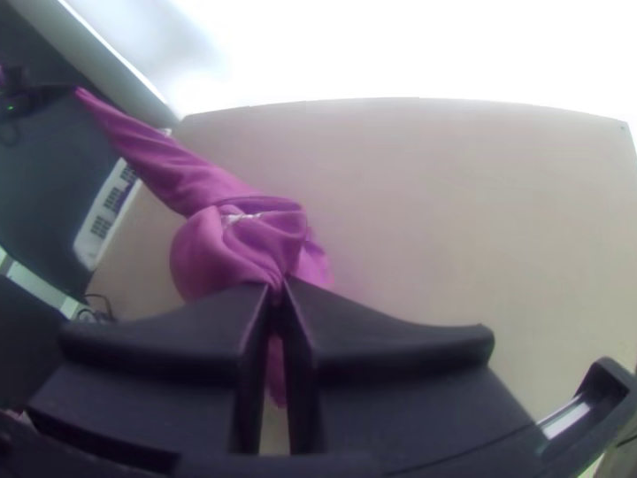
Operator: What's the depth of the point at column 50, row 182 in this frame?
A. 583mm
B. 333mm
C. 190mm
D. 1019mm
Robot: D
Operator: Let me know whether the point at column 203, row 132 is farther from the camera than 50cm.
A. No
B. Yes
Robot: B
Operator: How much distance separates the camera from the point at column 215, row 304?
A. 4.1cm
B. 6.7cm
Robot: B
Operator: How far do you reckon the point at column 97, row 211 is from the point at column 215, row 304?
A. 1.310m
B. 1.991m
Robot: A
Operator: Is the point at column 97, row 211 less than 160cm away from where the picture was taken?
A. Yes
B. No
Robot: A
